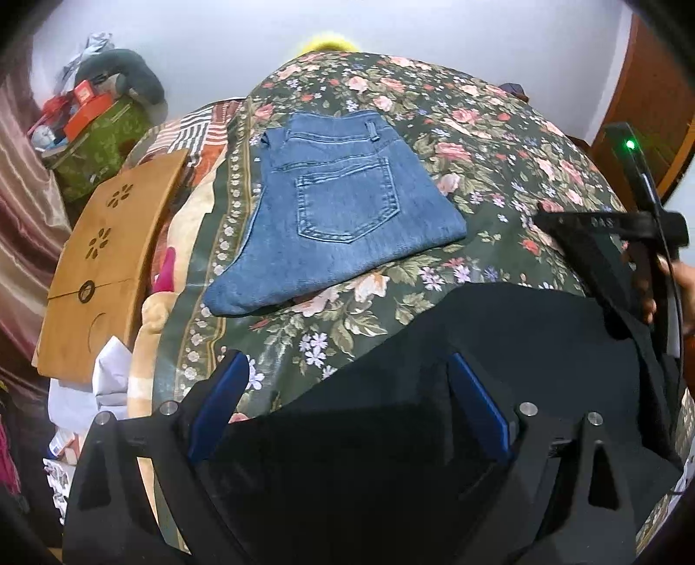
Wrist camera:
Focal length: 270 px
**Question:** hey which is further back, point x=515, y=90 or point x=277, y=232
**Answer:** point x=515, y=90

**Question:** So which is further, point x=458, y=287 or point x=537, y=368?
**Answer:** point x=458, y=287

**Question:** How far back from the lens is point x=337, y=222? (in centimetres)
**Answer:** 26.2

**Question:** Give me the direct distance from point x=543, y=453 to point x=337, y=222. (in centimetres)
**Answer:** 24.9

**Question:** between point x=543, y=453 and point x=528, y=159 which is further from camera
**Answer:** point x=528, y=159

